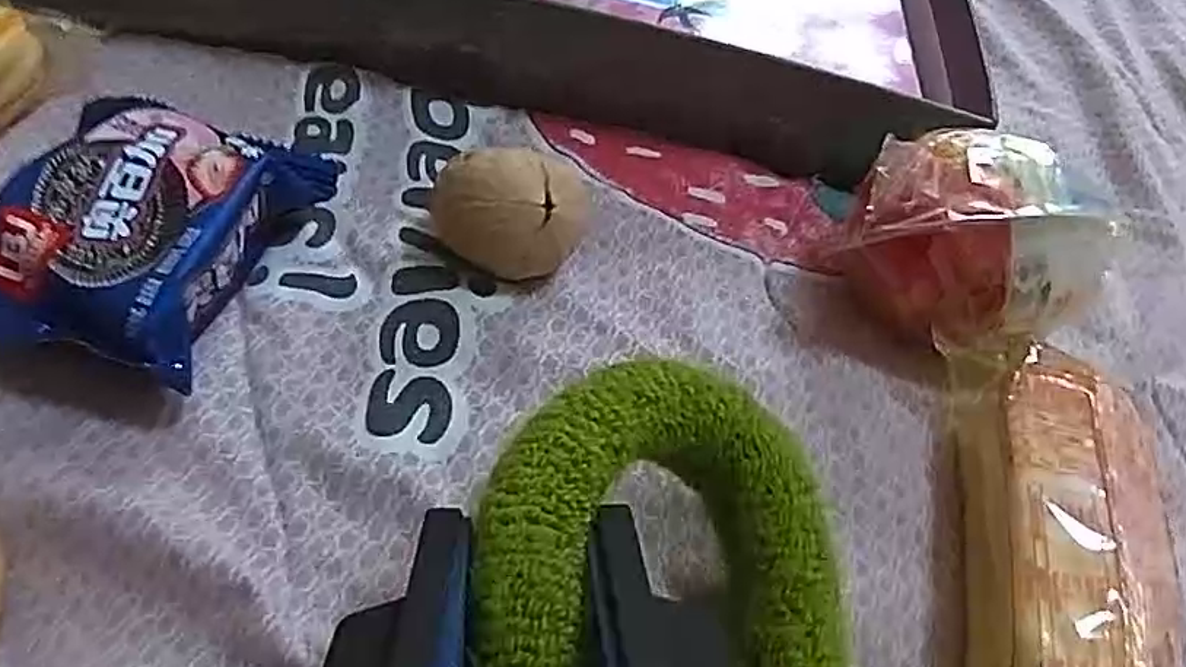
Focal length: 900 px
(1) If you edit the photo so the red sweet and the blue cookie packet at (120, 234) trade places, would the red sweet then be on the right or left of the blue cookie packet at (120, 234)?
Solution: left
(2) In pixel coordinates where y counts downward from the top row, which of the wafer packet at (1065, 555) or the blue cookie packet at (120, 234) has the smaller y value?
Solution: the blue cookie packet
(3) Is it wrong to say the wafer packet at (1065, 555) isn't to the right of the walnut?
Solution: yes
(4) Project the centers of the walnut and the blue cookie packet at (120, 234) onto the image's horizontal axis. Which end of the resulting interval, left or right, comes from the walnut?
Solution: right
